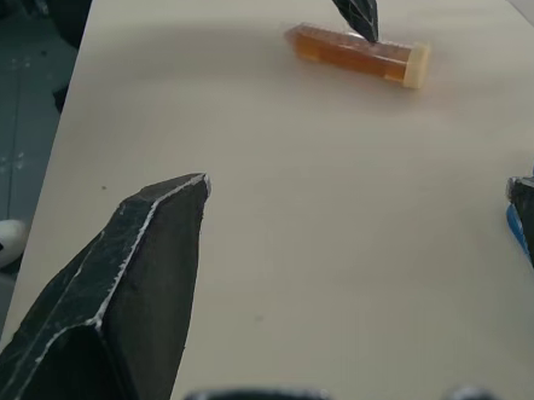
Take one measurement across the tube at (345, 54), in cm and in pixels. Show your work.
Real size ≈ 10.3 cm
Edge pixels: (291, 45), (425, 68)
Apparent size = √((425 - 291)² + (68 - 45)²) = 136 px
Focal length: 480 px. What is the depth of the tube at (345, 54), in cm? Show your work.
Distance = focal length · real size / apparent size = 480 · 10.3 / 136 = 36.4 cm
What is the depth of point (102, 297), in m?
0.058
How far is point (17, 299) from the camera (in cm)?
23.0
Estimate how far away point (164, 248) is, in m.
0.074
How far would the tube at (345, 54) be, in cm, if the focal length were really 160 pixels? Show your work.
Distance = focal length · real size / apparent size = 160 · 10.3 / 136 = 12.1 cm
